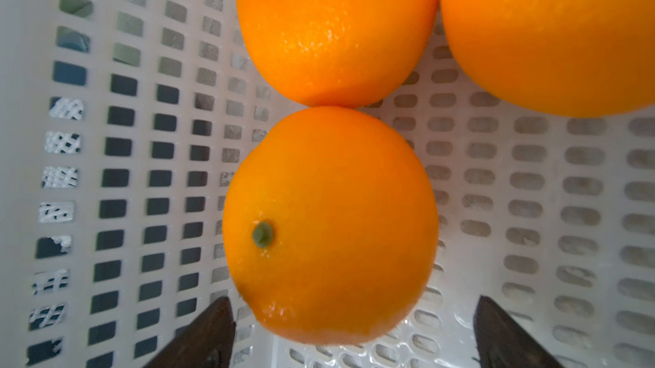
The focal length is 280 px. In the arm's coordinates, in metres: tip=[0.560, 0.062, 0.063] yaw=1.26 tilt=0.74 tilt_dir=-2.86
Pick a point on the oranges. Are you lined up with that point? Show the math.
Oranges: at (330, 223)
Spot straight below the gripper: (351, 309)
Offset right in the image ≈ 0.007 m (measured in the arm's xy plane; from this camera angle, the point appears left of the landing spot)
Offset up in the image ≈ 0.030 m
Image right, in the arm's axes = (cos(yaw), sin(yaw)) = (cos(1.26), sin(1.26)) = (0.306, 0.952)
Image up, in the arm's axes = (-sin(yaw), cos(yaw)) = (-0.952, 0.306)
Move = offset right × image right + offset up × image up = 0.007 × (0.306, 0.952) + 0.030 × (-0.952, 0.306) = (-0.026, 0.016) m
New position = tip + move = (0.560, 0.062) + (-0.026, 0.016) = (0.534, 0.078) m
Length of the move = √((-0.026)² + 0.016²) = 0.031 m
Lined up (within 0.02 m)? 0.031 ≥ 0.02, so no
